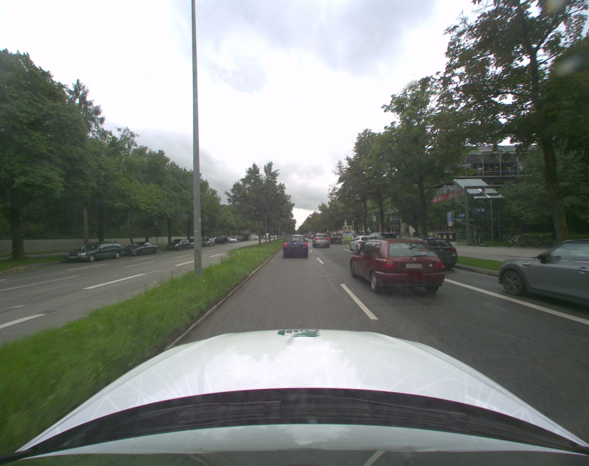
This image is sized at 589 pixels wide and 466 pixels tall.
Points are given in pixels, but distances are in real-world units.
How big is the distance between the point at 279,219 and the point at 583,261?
39142mm

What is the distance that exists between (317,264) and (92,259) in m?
18.0

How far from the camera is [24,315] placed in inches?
205

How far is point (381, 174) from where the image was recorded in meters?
17.5

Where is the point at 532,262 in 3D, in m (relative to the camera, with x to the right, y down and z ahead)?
(5.53, 0.67, 5.92)

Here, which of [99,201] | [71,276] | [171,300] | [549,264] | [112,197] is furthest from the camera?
[99,201]

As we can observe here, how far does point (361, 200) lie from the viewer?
30.2 m

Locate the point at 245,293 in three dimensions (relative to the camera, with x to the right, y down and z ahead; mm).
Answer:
(-1305, 1582, 6799)

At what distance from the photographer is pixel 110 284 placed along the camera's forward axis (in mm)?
8524

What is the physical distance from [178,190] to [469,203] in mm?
37168

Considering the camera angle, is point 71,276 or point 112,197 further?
point 112,197

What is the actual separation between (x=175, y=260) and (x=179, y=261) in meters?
0.44

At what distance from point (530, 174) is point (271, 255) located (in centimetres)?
2216

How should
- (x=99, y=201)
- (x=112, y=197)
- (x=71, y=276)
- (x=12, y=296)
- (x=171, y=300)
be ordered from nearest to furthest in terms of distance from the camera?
(x=171, y=300) → (x=12, y=296) → (x=71, y=276) → (x=112, y=197) → (x=99, y=201)

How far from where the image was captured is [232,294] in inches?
257

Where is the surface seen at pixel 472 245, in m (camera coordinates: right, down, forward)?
(16.98, 1.13, 24.25)

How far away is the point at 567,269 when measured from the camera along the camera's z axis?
504cm

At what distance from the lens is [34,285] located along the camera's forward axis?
9.07 metres

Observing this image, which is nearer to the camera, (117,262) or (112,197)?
(117,262)

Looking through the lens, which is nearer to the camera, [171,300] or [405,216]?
[171,300]

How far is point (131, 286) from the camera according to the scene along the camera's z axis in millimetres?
8061

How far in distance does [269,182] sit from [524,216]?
22.6m

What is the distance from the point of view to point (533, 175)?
68.1 feet
